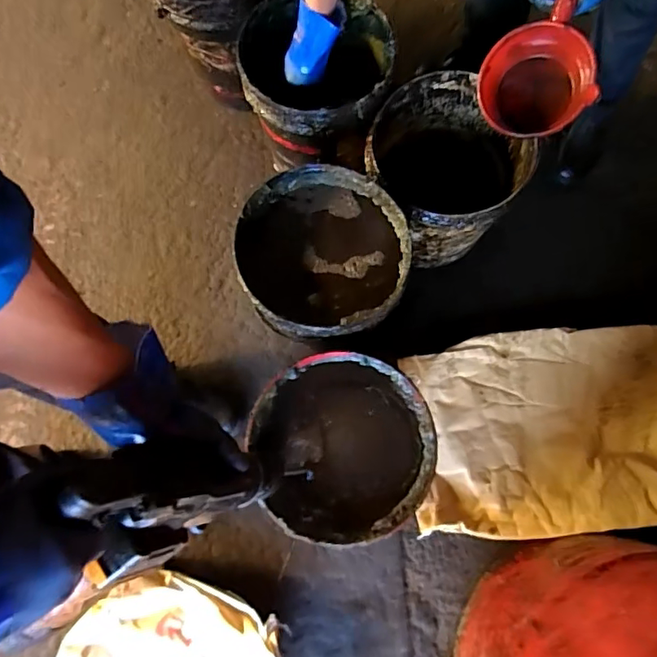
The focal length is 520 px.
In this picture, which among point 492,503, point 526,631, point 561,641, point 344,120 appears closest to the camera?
point 561,641

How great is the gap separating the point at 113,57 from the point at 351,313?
122.4 centimetres

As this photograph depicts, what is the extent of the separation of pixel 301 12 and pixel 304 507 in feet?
2.808

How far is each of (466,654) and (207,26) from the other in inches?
54.47

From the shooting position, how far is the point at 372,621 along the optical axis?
1139 millimetres

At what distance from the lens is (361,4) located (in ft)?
3.341

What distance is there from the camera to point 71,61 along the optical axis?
1.594 meters

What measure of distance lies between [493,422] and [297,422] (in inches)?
20.62

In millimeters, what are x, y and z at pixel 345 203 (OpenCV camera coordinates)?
(33, -236, 964)

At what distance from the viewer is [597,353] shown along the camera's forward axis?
1.204m

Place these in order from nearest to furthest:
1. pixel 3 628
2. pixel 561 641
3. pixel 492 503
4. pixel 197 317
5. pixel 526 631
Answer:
pixel 3 628 < pixel 561 641 < pixel 526 631 < pixel 492 503 < pixel 197 317

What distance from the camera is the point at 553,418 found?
1.196m

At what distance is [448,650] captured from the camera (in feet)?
3.713

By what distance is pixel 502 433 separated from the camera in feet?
3.917

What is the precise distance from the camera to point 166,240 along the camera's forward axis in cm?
135.9

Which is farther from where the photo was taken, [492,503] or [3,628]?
[492,503]

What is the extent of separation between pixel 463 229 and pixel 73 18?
1.403 m

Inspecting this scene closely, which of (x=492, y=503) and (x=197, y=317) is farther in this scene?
(x=197, y=317)

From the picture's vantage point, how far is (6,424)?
1.268 metres

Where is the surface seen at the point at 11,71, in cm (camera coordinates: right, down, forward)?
(-106.1, -86.5, 173.4)

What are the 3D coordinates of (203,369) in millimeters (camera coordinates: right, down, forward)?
(-298, 95, 1268)

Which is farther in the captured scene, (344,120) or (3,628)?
(344,120)

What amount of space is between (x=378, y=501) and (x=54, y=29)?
1.708m
